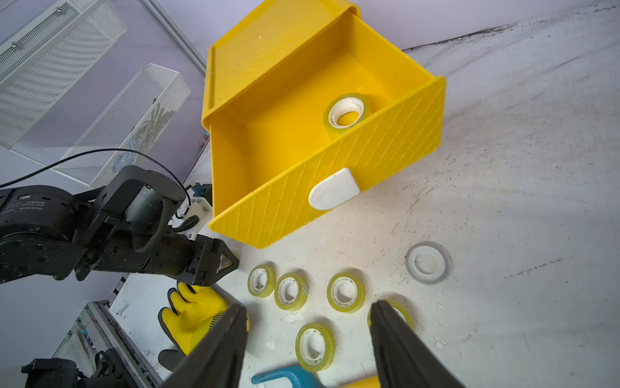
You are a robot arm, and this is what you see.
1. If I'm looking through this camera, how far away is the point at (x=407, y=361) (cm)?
Depth: 6.8 centimetres.
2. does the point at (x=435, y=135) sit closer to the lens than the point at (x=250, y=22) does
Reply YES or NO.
YES
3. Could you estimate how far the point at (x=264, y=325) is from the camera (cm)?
Estimated at 33.0 centimetres.
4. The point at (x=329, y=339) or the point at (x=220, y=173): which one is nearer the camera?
The point at (x=220, y=173) is the nearer one.
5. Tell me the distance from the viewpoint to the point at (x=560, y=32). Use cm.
Approximately 33.3 centimetres.
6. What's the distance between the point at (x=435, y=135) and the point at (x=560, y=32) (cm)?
Around 38.7 centimetres.
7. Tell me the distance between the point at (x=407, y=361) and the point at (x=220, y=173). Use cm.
19.2 centimetres or so.
